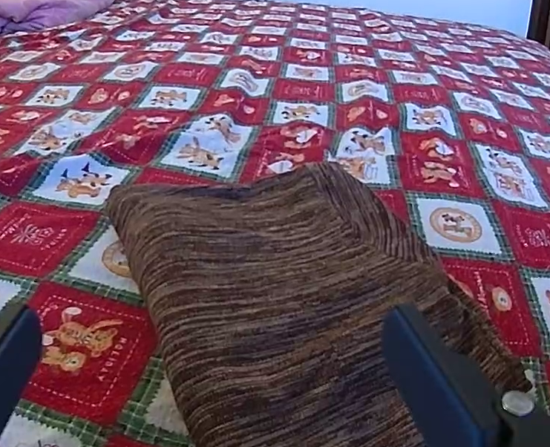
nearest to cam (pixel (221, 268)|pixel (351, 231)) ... pixel (221, 268)
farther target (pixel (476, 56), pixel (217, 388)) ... pixel (476, 56)
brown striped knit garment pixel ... (297, 308)
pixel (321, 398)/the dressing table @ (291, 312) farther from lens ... not in the image
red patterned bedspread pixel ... (0, 211)
